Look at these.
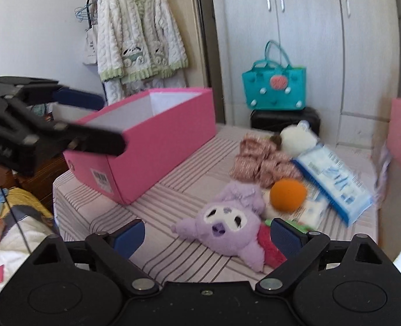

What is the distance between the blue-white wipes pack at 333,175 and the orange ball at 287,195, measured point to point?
That's roughly 3.9in.

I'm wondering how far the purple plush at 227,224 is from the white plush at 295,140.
About 7.5in apart.

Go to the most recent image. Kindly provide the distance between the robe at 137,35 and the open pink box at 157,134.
approx 38.1in

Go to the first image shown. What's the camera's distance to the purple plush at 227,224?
About 8.7in.

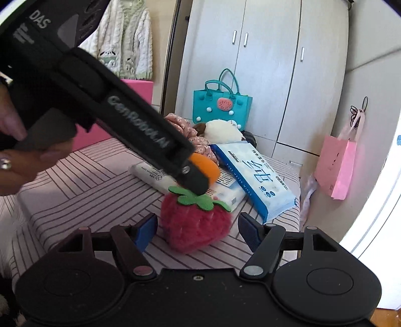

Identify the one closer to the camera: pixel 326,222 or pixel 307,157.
Pixel 326,222.

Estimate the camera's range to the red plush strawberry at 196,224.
Close to 5.0in.

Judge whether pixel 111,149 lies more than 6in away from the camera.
yes

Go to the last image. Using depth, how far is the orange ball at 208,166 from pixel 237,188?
2.0in or so.

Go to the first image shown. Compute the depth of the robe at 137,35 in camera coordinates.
Approximately 39.7in.

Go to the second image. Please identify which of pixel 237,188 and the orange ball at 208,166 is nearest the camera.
The orange ball at 208,166.

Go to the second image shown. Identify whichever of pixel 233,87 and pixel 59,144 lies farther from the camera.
Pixel 233,87 is further.

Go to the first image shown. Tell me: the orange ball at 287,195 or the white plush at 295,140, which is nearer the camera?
It's the orange ball.

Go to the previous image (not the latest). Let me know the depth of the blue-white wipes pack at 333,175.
Around 10.7in.

